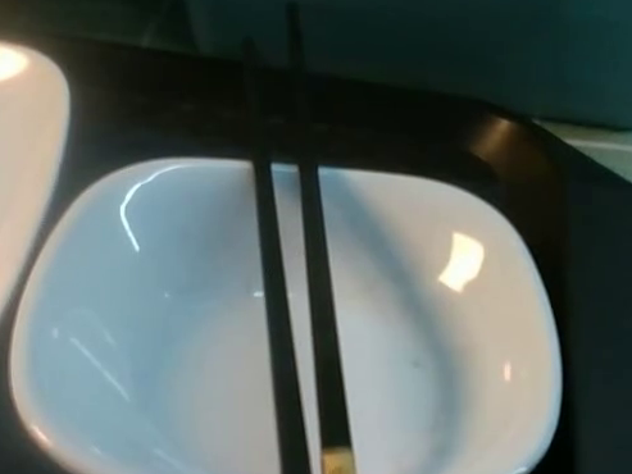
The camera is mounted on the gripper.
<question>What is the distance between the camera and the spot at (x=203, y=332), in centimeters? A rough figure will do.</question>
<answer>About 30 centimeters.</answer>
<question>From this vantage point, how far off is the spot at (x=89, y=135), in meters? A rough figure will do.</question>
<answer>About 0.38 meters.</answer>
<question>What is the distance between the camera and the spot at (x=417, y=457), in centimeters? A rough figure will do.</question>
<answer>About 27 centimeters.</answer>
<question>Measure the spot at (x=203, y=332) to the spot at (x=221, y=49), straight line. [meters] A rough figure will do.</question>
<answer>About 0.15 meters.</answer>
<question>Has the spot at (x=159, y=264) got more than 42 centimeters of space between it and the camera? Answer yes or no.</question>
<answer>No.</answer>
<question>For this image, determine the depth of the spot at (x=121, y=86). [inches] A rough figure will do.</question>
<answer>About 16 inches.</answer>
